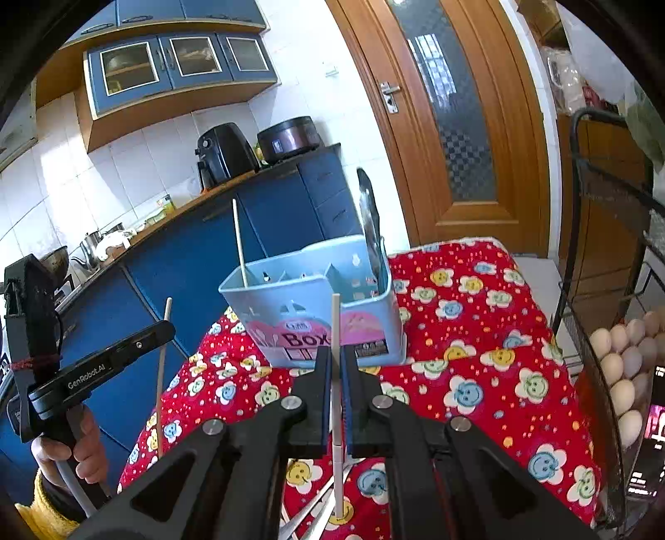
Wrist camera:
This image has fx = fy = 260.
The nearer to the camera, of the cooker at <288, 138> and the air fryer at <222, 153>, is the air fryer.
Measured in 3D, the distance from the cooker at <288, 138> to the air fryer at <222, 153> is 14.3 inches.
Comparing the spot at pixel <145, 369> and the spot at pixel <456, 162>, the more distant object is the spot at pixel <456, 162>.
Of the spot at pixel <375, 240> and the spot at pixel <501, 176>, the one nearer the lens is the spot at pixel <375, 240>.
In the comparison between the spot at pixel <207, 255> and the spot at pixel <456, 247>, the closer to the camera is the spot at pixel <456, 247>.
The estimated depth of the spot at pixel <446, 278> from the camera is 14.6 inches.
